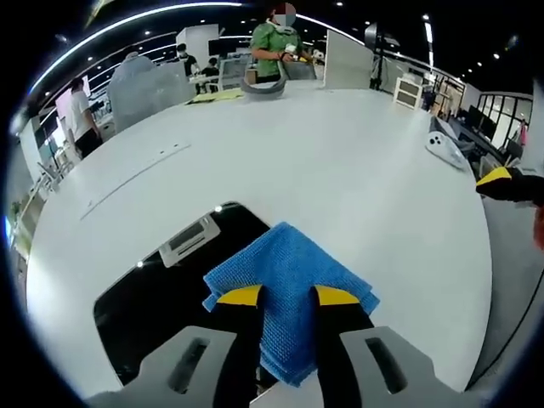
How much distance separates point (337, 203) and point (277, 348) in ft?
0.537

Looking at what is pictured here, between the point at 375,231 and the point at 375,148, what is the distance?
21.6cm

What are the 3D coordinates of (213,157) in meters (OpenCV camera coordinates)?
(-0.115, -0.084, 0.277)

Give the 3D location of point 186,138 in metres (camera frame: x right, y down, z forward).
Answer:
(-0.217, -0.156, 0.343)

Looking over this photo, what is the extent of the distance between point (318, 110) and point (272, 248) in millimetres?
488

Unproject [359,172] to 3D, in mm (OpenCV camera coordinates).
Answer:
(114, -52, 249)

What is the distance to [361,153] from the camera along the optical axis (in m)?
0.293

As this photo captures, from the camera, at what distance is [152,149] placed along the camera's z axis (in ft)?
1.069

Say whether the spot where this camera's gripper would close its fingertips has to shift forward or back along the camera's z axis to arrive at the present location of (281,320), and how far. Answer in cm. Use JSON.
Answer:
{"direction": "back", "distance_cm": 2.4}

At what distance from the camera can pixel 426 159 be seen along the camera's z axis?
1.009 ft

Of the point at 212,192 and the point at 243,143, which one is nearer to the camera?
the point at 212,192

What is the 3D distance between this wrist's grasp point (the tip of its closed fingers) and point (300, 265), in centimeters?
1.8

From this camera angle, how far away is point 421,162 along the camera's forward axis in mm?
291

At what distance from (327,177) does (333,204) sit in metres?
0.052

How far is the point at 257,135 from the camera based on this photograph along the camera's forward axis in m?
0.332

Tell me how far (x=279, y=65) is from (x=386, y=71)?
1129 millimetres

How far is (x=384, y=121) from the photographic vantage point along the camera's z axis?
1.540 feet

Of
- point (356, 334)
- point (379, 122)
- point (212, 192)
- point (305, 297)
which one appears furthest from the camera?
point (379, 122)

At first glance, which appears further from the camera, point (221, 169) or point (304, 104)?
point (304, 104)

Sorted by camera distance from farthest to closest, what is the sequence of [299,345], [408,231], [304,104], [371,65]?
[371,65], [304,104], [408,231], [299,345]

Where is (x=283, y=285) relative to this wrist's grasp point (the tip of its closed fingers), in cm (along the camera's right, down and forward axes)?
(0.3, 0.4, -0.6)

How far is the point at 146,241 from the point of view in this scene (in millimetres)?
160

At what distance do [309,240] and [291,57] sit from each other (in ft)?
4.775

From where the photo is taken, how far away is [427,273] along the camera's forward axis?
0.442 ft

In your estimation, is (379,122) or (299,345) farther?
(379,122)

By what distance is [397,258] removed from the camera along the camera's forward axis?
151mm

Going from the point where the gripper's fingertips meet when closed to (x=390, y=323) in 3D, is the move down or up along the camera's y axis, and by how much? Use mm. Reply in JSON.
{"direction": "down", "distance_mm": 47}
